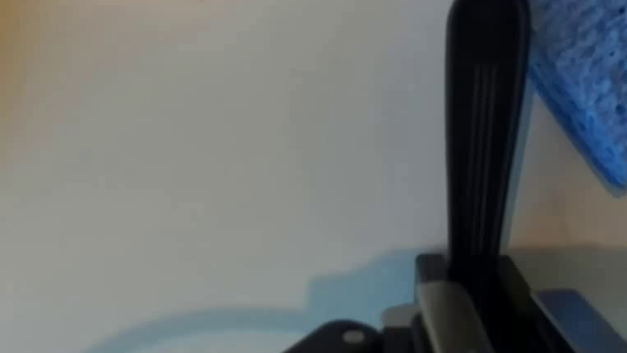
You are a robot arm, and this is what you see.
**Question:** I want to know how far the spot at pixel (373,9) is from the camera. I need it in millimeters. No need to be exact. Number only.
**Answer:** 155

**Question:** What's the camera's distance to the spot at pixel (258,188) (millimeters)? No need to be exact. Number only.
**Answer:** 165

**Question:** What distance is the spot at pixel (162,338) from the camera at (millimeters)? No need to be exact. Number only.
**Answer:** 175

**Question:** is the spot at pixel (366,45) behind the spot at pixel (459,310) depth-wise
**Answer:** yes

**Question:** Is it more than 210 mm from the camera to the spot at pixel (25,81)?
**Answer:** no

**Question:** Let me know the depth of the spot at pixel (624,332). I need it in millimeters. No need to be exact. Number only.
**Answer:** 162

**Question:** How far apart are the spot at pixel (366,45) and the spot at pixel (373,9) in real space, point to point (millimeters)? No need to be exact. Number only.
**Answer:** 9

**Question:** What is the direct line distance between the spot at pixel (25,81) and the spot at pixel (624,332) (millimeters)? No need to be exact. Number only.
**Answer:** 177

